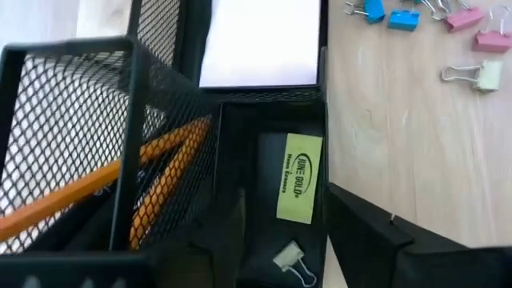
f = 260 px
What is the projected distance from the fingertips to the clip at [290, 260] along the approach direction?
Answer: 0.023 m along the approach axis.
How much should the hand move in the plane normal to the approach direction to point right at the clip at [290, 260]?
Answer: You'd move 0.009 m to the right and 0.059 m down.
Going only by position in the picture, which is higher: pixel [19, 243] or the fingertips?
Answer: The fingertips are higher in the picture.
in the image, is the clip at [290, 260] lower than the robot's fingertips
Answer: Yes.
